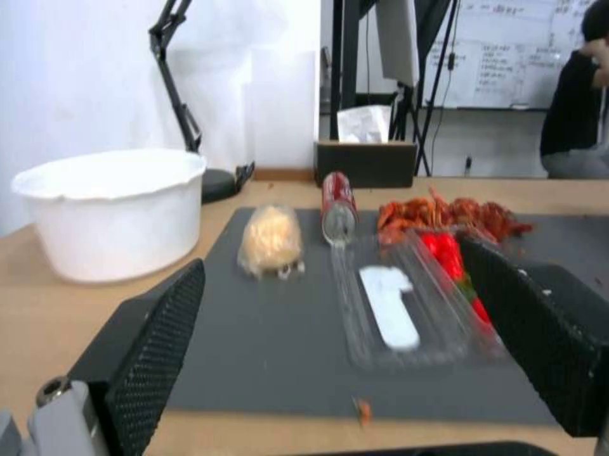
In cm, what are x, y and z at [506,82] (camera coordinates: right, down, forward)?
(161.5, -89.6, 242.0)

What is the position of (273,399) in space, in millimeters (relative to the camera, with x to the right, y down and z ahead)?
(-23, 98, 238)

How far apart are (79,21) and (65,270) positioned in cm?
60.0

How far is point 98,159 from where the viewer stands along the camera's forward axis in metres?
0.470

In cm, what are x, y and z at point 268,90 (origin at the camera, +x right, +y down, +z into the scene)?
(-8.0, -24.6, 71.1)

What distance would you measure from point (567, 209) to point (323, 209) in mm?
514

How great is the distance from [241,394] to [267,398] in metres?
0.021

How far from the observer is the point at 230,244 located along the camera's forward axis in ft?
1.507

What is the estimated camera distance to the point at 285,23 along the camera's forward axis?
71.5 cm

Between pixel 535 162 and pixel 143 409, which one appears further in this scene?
pixel 535 162

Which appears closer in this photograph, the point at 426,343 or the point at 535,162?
the point at 426,343

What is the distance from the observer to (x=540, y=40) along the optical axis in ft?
7.705

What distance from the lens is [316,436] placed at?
0.214 m

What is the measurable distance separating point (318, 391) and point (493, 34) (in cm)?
282.4

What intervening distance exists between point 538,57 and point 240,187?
2.776 meters

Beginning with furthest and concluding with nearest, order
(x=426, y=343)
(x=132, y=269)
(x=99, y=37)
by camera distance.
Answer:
(x=99, y=37) → (x=132, y=269) → (x=426, y=343)

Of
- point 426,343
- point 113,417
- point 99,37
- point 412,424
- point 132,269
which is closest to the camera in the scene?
point 113,417

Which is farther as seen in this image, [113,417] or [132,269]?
[132,269]

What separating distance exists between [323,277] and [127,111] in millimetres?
658

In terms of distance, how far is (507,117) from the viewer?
270.1 centimetres

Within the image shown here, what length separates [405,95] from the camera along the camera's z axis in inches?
80.22

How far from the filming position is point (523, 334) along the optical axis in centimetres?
8.7

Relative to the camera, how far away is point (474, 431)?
217 millimetres
